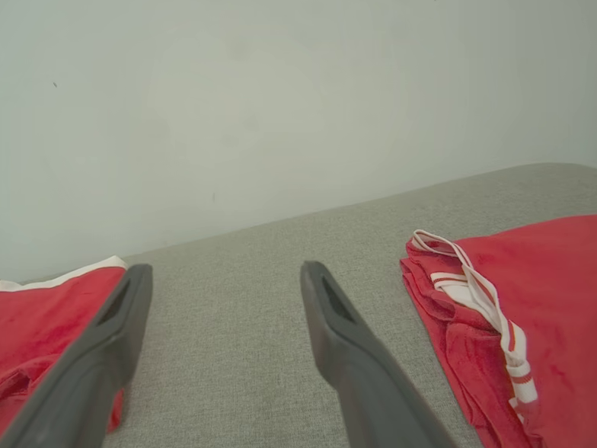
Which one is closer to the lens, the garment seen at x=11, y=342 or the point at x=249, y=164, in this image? garment seen at x=11, y=342
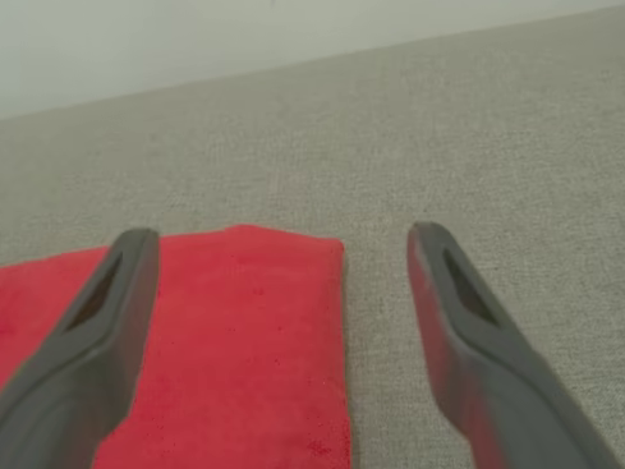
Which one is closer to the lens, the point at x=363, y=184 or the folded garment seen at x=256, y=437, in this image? folded garment seen at x=256, y=437
